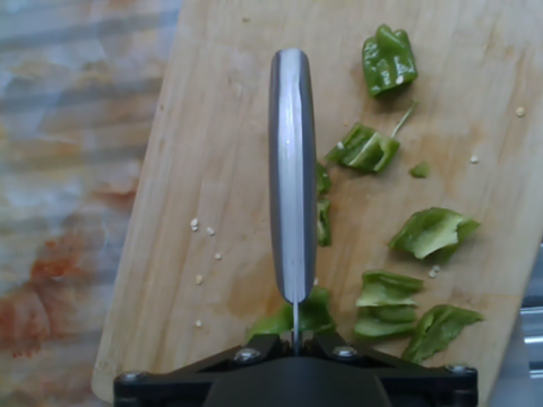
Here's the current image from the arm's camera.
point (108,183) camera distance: 34.2 cm.
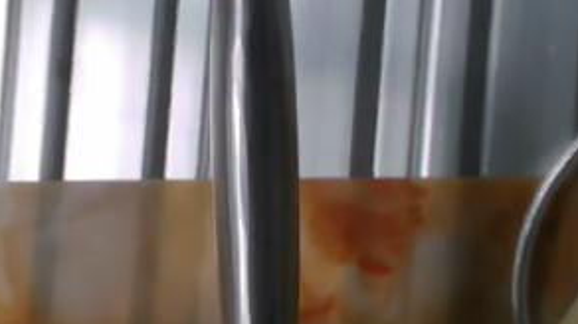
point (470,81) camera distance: 33.7 cm.
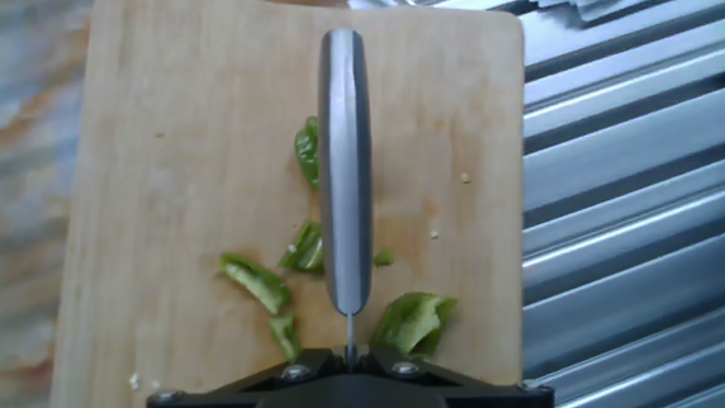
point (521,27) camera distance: 32.0 cm.
